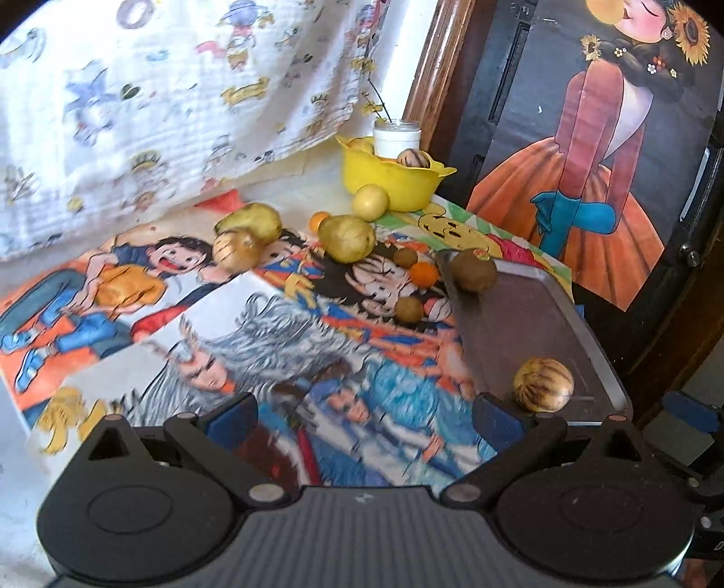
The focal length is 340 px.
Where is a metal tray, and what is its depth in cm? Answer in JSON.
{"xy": [526, 317], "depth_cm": 39.0}
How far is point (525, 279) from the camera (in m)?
0.47
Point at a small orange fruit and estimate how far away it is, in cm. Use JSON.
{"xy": [423, 274], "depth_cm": 38.1}
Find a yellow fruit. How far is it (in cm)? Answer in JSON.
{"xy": [370, 201], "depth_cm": 48.4}
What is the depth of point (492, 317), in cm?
37.5
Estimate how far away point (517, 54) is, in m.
0.60
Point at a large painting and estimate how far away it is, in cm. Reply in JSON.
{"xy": [597, 152], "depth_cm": 64.2}
